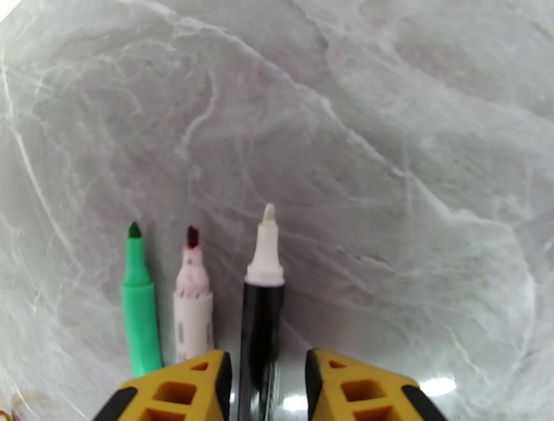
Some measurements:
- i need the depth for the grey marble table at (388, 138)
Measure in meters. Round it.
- approximately 0.10 meters
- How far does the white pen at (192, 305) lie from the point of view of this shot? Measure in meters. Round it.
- approximately 0.10 meters
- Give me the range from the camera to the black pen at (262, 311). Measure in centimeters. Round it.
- approximately 10 centimeters
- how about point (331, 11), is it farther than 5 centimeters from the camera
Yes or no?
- yes
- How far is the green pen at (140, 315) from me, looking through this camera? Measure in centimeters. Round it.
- approximately 11 centimeters
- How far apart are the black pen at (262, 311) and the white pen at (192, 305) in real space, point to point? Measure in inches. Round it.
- approximately 1 inch
